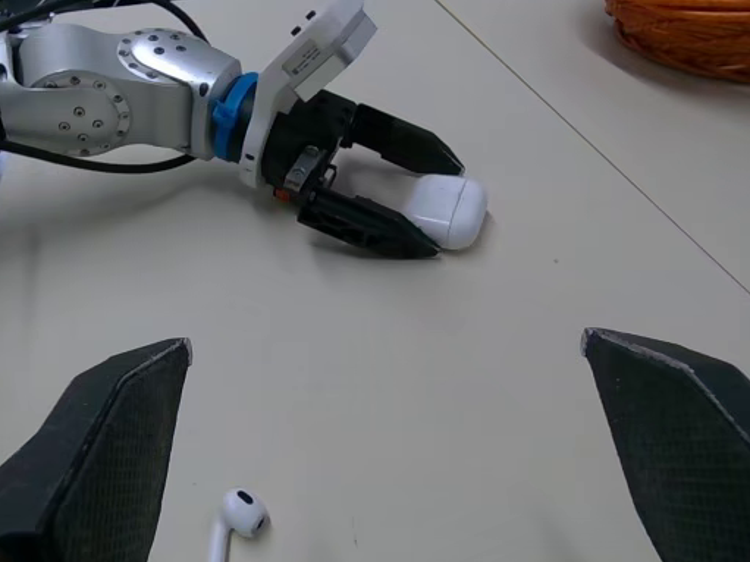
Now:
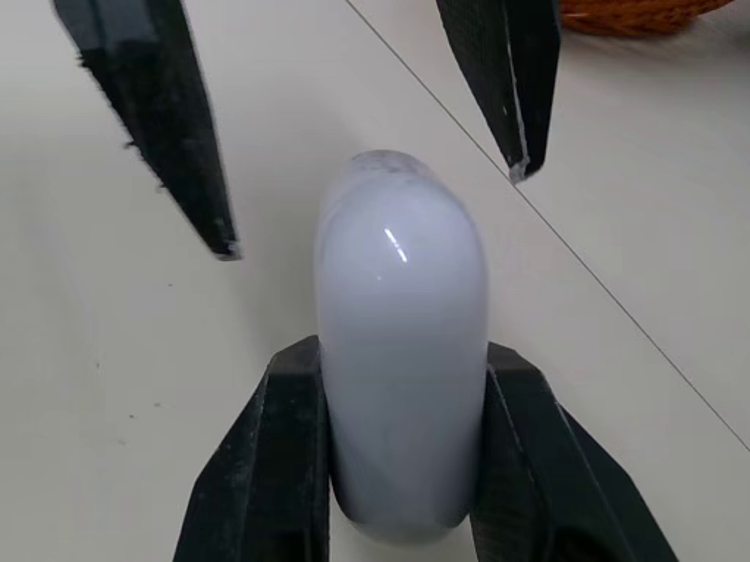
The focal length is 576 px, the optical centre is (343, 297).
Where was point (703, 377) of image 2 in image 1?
out of view
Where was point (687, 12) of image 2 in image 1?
out of view
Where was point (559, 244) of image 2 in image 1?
[709, 264]
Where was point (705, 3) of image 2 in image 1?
out of view
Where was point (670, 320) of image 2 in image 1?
out of view
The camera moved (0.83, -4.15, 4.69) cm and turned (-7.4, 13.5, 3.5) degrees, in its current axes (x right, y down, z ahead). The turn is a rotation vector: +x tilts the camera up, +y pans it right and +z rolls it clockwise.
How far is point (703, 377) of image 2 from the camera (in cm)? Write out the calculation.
Match in image 1: out of view, so can't triangulate
Depth by eye ~ 24.5 cm
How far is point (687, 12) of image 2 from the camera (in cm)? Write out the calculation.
Match in image 1: out of view, so can't triangulate
Depth by eye ~ 38.4 cm
